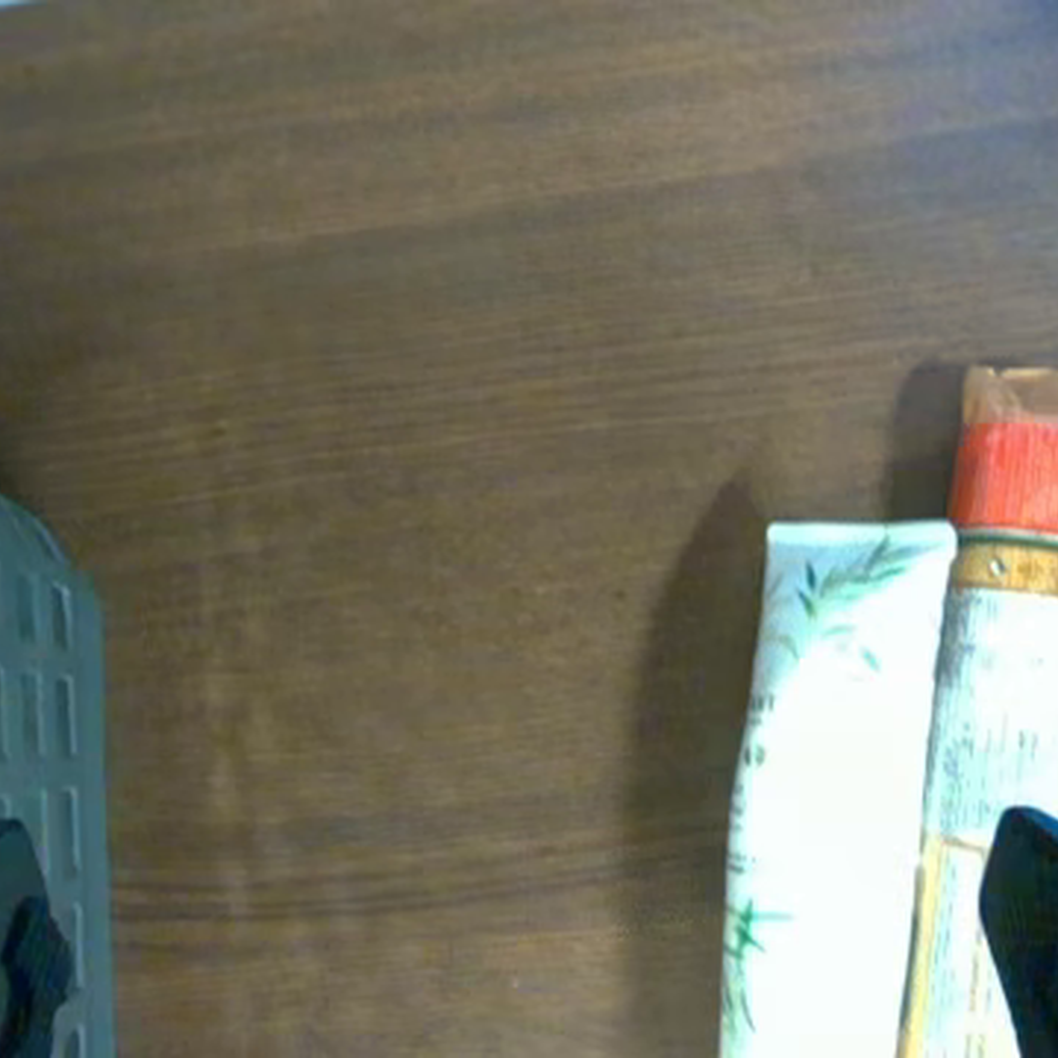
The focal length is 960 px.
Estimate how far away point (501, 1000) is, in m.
0.332
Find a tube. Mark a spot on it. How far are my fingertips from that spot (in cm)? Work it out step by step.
Where the fingertips would meet: pixel (511, 869), depth ≈ 9.5 cm
Tube: pixel (833, 759), depth ≈ 29.7 cm
Ahead = object depth − fingertip depth = 29.7 − 9.5 = 20.2 cm
Right of the fingertips ≈ 9.8 cm
Down from the fingertips ≈ 3.7 cm
Total distance = √(ahead² + right² + down²) = √(20.2² + 9.8² + 3.7²) = 22.8 cm
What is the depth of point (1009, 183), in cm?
37.8
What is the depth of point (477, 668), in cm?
35.9
